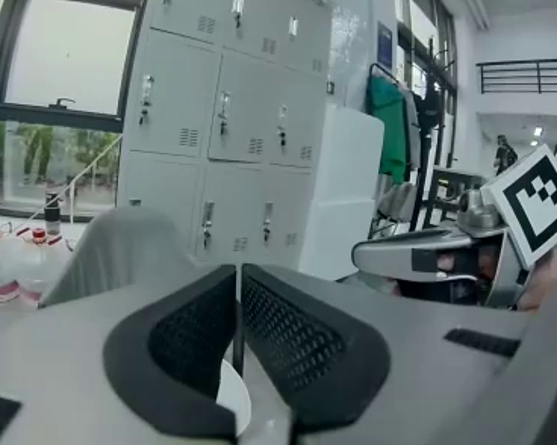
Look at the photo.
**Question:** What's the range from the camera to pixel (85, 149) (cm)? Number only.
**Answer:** 113.9

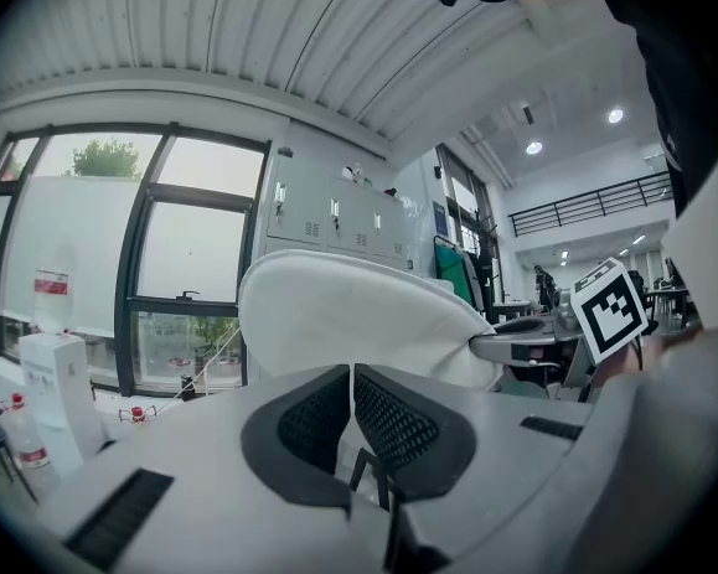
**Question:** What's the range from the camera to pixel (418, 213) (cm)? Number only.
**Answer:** 152.7

